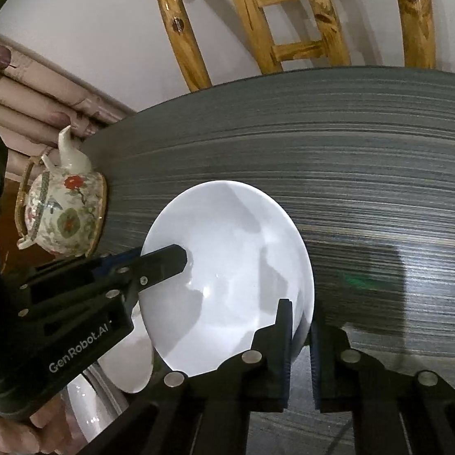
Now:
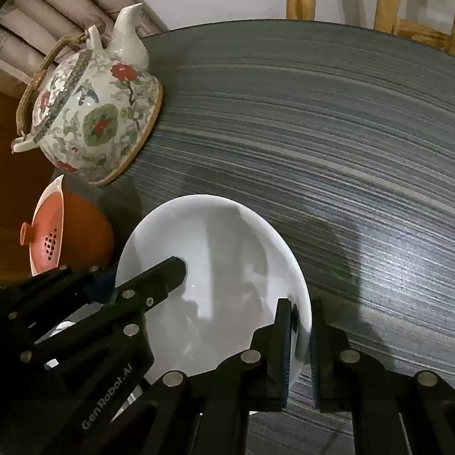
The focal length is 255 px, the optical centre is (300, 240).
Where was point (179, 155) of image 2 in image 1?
[121, 232]
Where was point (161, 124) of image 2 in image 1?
[110, 211]
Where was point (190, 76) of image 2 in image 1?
[121, 168]
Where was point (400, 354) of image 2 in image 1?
hidden
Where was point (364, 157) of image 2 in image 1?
hidden
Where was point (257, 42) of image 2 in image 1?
[155, 128]
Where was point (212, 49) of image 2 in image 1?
[131, 141]
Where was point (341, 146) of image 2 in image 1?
hidden
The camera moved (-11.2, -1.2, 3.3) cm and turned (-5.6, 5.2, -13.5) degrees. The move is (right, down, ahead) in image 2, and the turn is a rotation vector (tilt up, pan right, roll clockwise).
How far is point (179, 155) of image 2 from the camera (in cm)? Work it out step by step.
In image 1: (121, 232)
Lens distortion: too large to triangulate
Depth by eye ≈ 17.2 cm
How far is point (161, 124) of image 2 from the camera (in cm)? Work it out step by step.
In image 1: (110, 211)
Lens distortion: too large to triangulate
Depth by eye ≈ 18.1 cm
